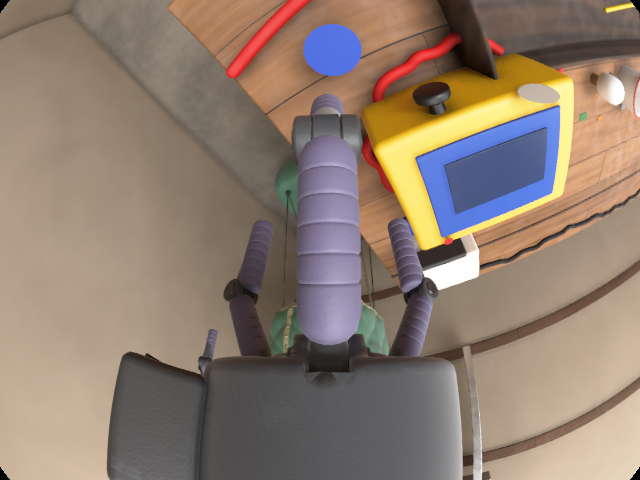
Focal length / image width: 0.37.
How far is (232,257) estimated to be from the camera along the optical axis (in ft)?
3.58

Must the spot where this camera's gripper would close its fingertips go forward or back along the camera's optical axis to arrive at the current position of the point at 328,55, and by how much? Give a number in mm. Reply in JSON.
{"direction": "forward", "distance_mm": 88}

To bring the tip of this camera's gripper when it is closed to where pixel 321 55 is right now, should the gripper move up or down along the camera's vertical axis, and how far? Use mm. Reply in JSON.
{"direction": "up", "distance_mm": 193}

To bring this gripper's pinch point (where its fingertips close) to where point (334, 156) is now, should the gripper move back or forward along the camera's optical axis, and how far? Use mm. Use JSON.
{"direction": "back", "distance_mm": 84}

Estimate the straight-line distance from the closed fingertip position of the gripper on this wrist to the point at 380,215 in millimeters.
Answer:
398

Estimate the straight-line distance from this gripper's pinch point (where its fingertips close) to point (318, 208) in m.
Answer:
0.09

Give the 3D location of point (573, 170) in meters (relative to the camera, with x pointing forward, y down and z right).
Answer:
(0.335, -0.179, 0.655)

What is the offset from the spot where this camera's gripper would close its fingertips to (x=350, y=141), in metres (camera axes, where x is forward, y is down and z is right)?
(-0.081, 0.001, 0.001)

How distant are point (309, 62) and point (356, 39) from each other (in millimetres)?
63

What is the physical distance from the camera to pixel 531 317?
69.8 centimetres

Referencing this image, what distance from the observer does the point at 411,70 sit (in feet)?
0.84

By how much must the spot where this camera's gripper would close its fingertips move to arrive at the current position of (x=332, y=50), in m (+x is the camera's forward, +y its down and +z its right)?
(0.083, -0.197, 0.009)

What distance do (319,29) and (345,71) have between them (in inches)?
2.46

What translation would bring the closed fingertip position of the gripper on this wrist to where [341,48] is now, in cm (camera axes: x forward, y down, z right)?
(8.0, -19.9, 2.0)

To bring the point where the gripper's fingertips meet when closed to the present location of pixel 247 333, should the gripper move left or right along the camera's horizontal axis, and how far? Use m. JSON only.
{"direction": "left", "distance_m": 0.038}

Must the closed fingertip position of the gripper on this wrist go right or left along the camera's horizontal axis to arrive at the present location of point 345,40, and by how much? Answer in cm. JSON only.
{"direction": "right", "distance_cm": 2.4}

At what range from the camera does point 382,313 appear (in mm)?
1161

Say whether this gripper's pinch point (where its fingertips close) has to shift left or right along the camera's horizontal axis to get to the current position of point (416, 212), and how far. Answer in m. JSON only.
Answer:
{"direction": "right", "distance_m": 0.127}

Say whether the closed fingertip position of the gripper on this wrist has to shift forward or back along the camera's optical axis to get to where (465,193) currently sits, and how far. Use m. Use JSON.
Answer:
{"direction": "forward", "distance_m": 0.133}

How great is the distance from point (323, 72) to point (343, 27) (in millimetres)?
64
